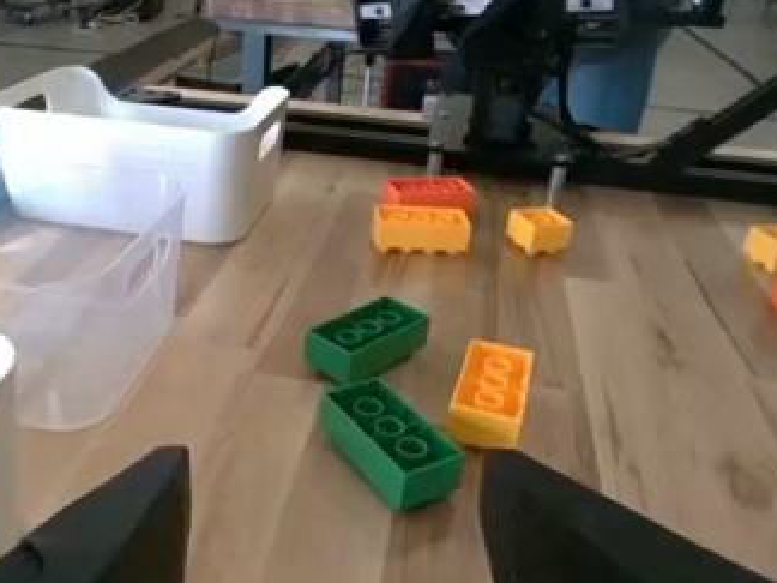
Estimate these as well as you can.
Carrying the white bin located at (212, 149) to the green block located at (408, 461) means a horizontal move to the right in the frame.
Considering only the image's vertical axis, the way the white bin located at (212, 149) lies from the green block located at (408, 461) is up.
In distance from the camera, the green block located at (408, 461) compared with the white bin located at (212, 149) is closer.
